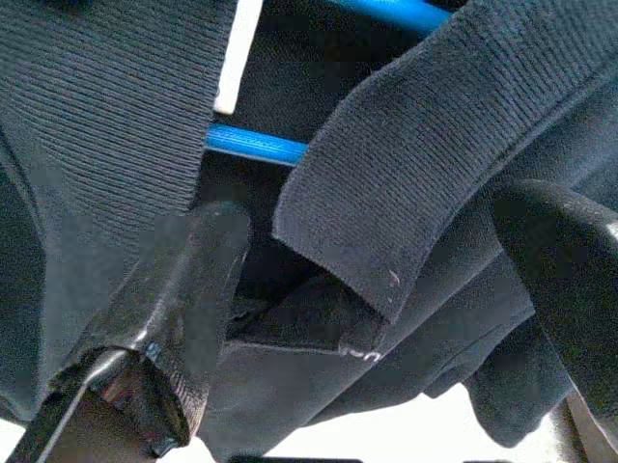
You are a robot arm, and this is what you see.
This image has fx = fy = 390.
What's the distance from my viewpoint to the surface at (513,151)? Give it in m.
~0.090 meters

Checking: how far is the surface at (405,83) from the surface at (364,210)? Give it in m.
~0.033 meters

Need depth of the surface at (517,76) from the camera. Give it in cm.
~8.2 centimeters

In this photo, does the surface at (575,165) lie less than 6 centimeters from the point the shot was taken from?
no

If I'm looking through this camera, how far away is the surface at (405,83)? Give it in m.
~0.087 meters

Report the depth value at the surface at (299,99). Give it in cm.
~10.4 centimeters

